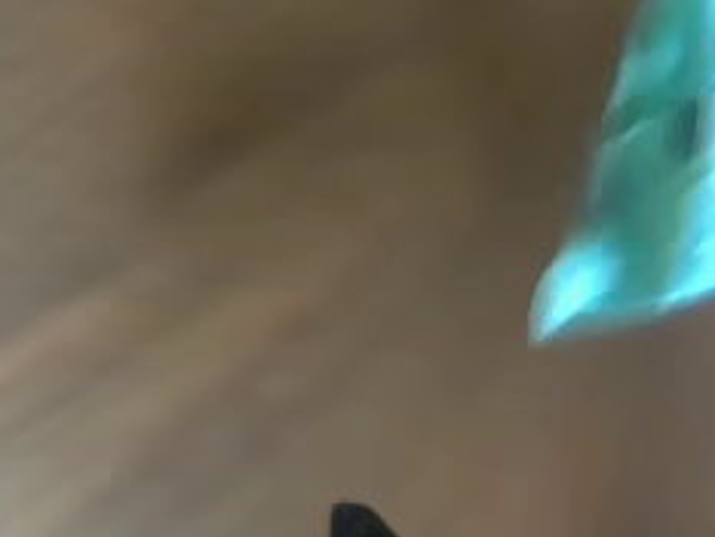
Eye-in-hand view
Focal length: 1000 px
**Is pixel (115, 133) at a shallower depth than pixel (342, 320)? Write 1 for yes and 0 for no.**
1

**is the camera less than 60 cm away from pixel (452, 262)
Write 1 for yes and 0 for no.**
1

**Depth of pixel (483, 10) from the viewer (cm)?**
38 cm

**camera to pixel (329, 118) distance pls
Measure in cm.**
33 cm

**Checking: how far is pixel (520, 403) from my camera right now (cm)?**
43 cm

